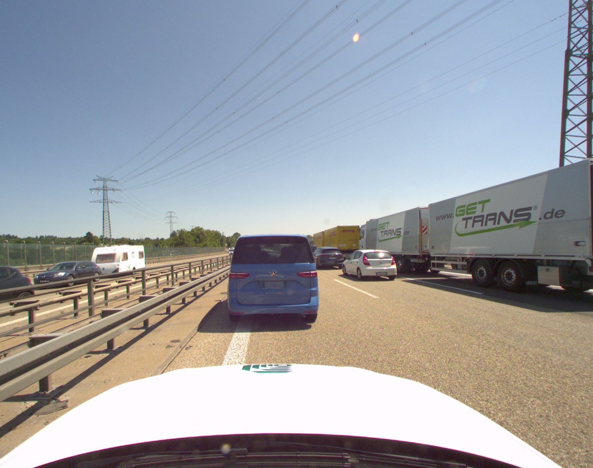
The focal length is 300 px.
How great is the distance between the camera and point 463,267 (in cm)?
1527

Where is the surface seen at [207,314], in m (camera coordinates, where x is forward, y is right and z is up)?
(6.72, -2.06, -1.84)

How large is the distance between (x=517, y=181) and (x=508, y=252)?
2.26 m

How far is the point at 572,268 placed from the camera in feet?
31.0

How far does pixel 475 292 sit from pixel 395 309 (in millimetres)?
4560

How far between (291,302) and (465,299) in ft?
20.4

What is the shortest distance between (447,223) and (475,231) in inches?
67.6

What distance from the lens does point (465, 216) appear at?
43.1 feet

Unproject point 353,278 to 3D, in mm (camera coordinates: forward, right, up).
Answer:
(15849, 2840, -2279)

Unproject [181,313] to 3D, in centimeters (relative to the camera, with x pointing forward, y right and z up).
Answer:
(663, -264, -181)

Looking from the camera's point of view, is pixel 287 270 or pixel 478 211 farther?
pixel 478 211

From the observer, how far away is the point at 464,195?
13.2 metres

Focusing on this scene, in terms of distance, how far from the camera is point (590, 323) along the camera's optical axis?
6.44m

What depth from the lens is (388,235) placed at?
20.7m

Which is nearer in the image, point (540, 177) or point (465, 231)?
point (540, 177)

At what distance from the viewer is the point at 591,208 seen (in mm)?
8423

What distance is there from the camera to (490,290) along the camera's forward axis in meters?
11.3

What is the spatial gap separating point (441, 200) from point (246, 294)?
11.6 m

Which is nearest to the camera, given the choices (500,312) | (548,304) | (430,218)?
(500,312)

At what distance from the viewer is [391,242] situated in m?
20.2

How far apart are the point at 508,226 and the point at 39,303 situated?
13241 millimetres

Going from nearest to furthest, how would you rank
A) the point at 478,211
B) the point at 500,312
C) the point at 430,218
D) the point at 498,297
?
the point at 500,312
the point at 498,297
the point at 478,211
the point at 430,218

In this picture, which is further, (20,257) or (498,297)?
(20,257)
